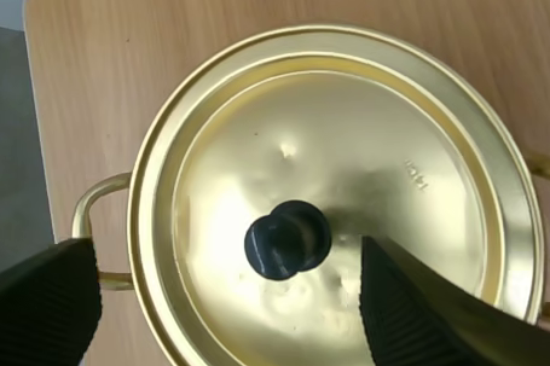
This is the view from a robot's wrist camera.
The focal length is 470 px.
narrower than 4.4 cm, the black knob @ column 288, row 240? Reply YES or NO.
YES

From this vantage point, how far off is the lid @ column 341, row 120?
19 cm

